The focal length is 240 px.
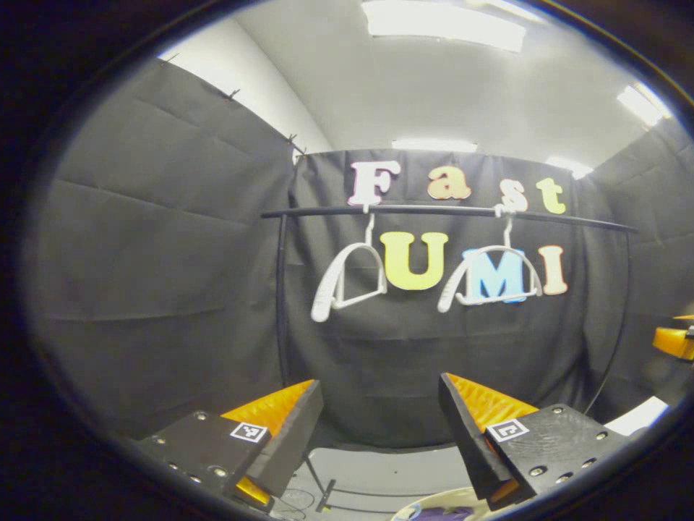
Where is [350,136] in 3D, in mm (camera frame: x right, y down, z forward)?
(3, -1922, 2744)

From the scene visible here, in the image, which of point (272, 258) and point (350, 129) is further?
point (350, 129)

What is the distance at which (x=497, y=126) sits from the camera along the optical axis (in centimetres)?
191.0

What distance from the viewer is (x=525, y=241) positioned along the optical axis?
0.969 metres

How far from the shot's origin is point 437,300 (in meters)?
1.017

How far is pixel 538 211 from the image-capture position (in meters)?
0.975

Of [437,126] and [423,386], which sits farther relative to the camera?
[437,126]

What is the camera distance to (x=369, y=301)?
106.5cm

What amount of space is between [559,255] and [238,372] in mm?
1747

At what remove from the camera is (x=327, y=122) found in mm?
2389

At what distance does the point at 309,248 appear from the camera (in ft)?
3.849

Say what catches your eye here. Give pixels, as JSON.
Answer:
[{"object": "dark rail", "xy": [446, 210]}]

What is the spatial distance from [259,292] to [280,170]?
76.8cm

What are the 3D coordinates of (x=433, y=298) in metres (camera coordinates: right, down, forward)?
(0.405, 0.205, 1.021)

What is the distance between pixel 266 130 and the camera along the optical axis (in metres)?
1.030

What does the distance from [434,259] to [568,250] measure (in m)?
0.883

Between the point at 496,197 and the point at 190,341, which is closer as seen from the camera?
the point at 190,341

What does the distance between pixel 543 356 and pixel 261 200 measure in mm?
1799
